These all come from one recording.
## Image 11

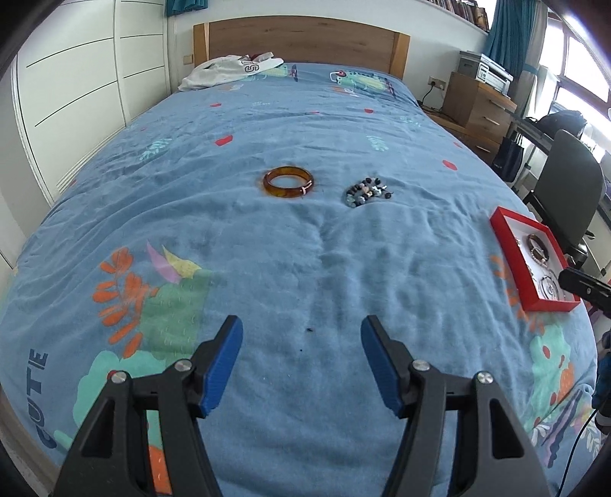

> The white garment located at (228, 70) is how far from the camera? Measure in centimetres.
96 centimetres
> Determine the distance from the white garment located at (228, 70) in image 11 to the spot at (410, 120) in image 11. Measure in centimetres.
101 centimetres
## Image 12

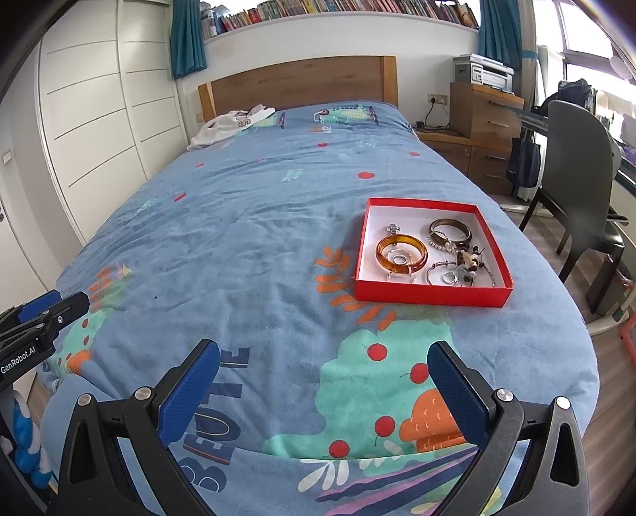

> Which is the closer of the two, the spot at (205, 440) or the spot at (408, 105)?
The spot at (205, 440)
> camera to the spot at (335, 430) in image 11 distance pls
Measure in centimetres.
15 centimetres
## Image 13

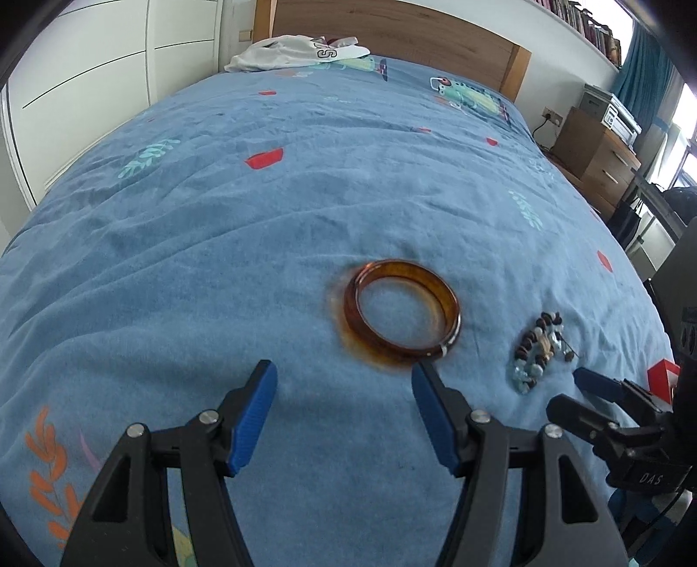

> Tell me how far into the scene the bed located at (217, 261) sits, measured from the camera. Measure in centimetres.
16 centimetres
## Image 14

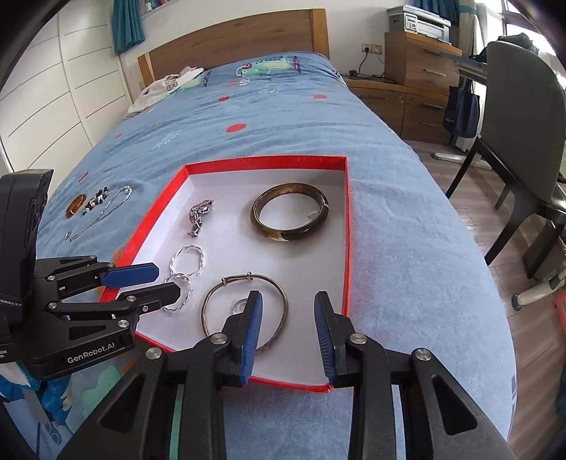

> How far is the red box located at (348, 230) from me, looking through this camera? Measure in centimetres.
15 centimetres
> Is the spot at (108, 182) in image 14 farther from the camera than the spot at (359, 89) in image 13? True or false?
False
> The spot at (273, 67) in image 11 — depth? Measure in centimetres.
102 centimetres
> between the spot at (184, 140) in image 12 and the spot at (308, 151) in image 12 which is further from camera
The spot at (184, 140) in image 12
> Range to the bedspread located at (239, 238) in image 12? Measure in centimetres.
42 centimetres
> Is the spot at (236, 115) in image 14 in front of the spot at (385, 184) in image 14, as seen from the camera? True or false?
False
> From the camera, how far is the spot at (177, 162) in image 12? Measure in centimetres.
110 centimetres
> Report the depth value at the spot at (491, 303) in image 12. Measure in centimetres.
25 centimetres
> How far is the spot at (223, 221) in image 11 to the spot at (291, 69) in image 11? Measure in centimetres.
129 centimetres
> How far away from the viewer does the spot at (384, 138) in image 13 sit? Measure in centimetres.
33 centimetres
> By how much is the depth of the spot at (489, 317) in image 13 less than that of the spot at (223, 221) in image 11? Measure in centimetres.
11 centimetres
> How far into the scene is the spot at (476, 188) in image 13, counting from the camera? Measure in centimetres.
29 centimetres
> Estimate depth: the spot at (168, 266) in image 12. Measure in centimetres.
40 centimetres
